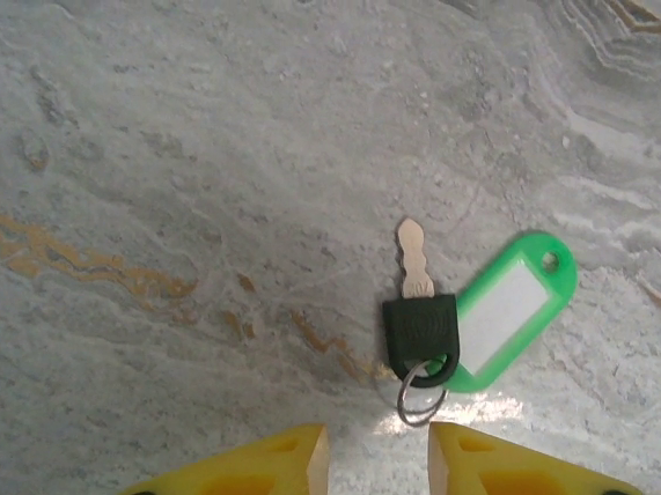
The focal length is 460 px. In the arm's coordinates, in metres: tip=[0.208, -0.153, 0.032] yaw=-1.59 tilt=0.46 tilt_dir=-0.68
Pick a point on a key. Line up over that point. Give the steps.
Key: at (418, 324)
Going straight down, the gripper lands at: (353, 414)
Offset right in the image ≈ 0.016 m
Offset up in the image ≈ 0.022 m
Image right, in the arm's axes = (cos(yaw), sin(yaw)) = (cos(-1.59), sin(-1.59)) = (-0.019, -1.000)
Image up, in the arm's axes = (-sin(yaw), cos(yaw)) = (1.000, -0.019)
Move = offset right · image right + offset up · image up = 0.016 · (-0.019, -1.000) + 0.022 · (1.000, -0.019) = (0.022, -0.016) m
Goal = tip + move = (0.208, -0.153) + (0.022, -0.016) = (0.230, -0.169) m
Distance to move = √(0.022² + (-0.016)²) = 0.027 m
Lined up before moving (within 0.02 m)? 0.027 ≥ 0.02, so no
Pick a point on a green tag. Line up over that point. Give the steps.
Green tag: at (513, 303)
Going straight down, the gripper lands at: (353, 414)
Offset right in the image ≈ 0.043 m
Offset up in the image ≈ 0.026 m
Image right, in the arm's axes = (cos(yaw), sin(yaw)) = (cos(-1.59), sin(-1.59)) = (-0.019, -1.000)
Image up, in the arm's axes = (-sin(yaw), cos(yaw)) = (1.000, -0.019)
Move = offset right · image right + offset up · image up = 0.043 · (-0.019, -1.000) + 0.026 · (1.000, -0.019) = (0.025, -0.043) m
Goal = tip + move = (0.208, -0.153) + (0.025, -0.043) = (0.233, -0.196) m
Distance to move = √(0.025² + (-0.043)²) = 0.050 m
Lined up before moving (within 0.02 m)? 0.050 ≥ 0.02, so no
